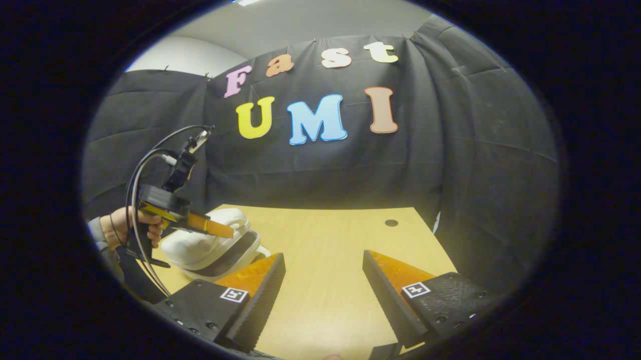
| the table seen at (x=325, y=260) vs the surface at (x=252, y=132) closest | The table seen at (x=325, y=260) |
| distance camera to the surface at (x=219, y=295) | 6.1 cm |
| viewer distance to the surface at (x=378, y=162) | 78.1 cm |
| the surface at (x=243, y=275) z-depth | 9.8 cm |
| depth of the surface at (x=412, y=158) | 71.8 cm |
| lens-to-surface at (x=448, y=249) distance | 65.2 cm |
